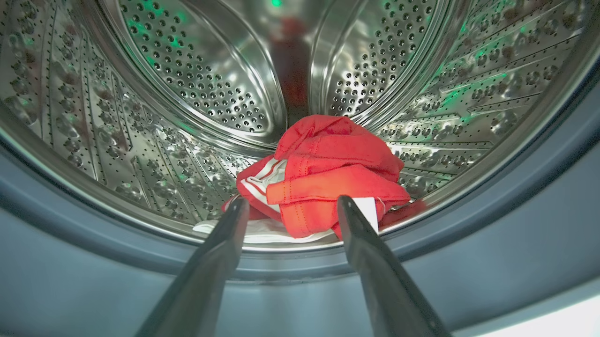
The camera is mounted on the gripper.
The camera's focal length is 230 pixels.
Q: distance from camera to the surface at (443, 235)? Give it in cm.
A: 15.7
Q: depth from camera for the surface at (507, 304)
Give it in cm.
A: 11.4
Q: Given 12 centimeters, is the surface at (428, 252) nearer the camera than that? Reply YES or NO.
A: NO
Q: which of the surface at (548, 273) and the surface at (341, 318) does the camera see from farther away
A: surface at (341, 318)
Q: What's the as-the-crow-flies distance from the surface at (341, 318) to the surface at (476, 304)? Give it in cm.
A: 8.1
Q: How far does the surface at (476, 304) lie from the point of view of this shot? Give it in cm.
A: 12.4
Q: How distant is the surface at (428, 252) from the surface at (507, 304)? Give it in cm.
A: 5.0
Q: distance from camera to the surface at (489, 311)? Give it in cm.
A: 11.8
